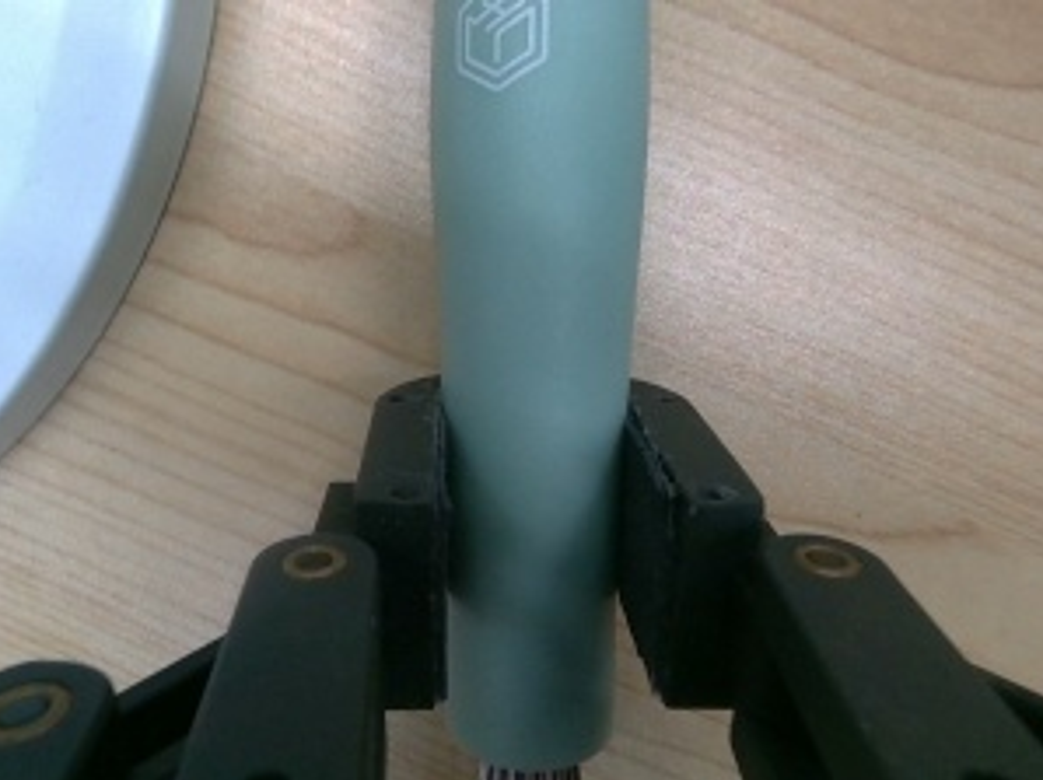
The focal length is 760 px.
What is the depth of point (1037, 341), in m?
0.108
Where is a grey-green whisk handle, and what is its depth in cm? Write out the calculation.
Pixel: (537, 316)
Opposite edges: (442, 384), (624, 384)
Apparent size = 624 - 442 = 182 px
Real size ≈ 1.9 cm
Depth = focal length × real size / apparent size = 760 × 1.9 / 182 = 7.9 cm
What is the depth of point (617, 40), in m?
0.069
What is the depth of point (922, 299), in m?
0.106
